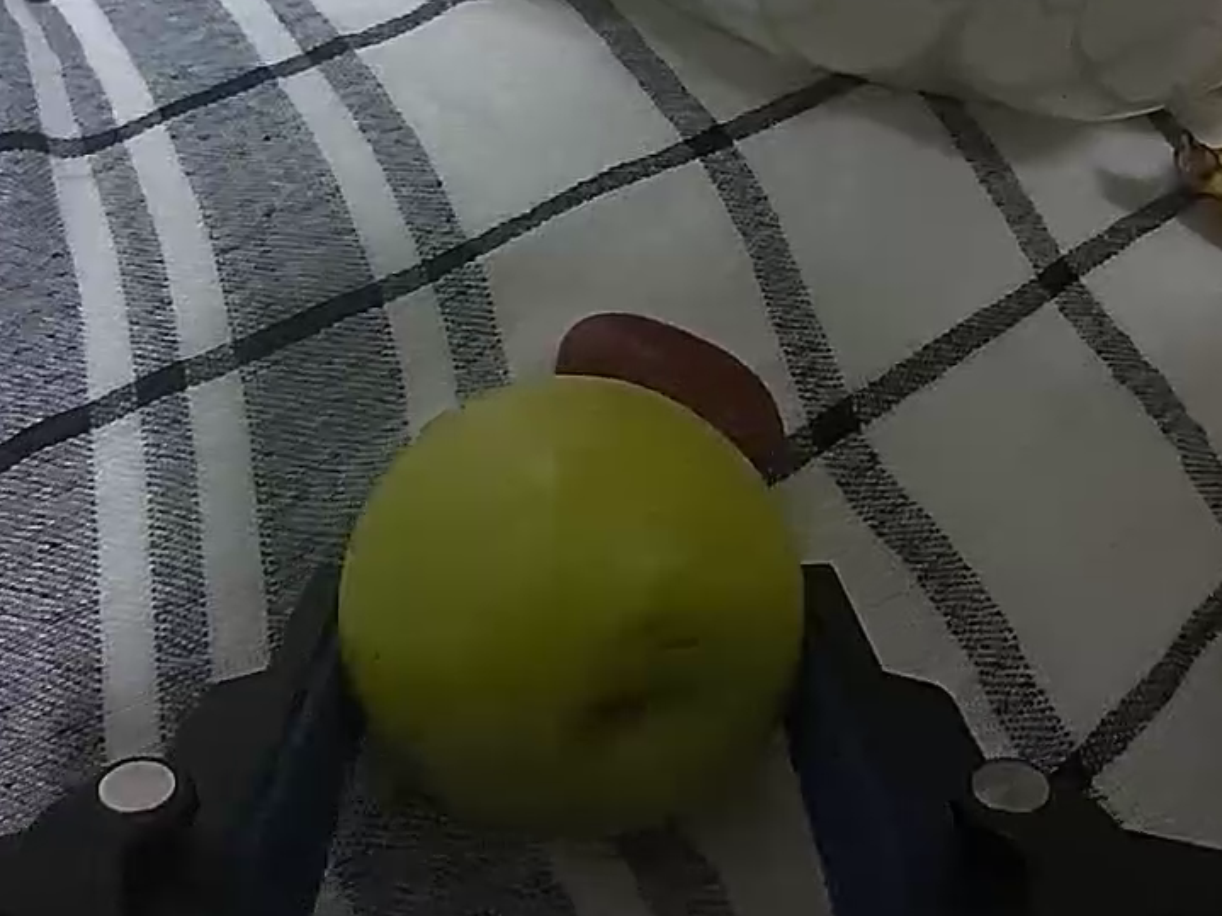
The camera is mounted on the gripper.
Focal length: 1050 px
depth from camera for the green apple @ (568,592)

The depth is 3.4 in.

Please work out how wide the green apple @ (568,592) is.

1.7 in wide.

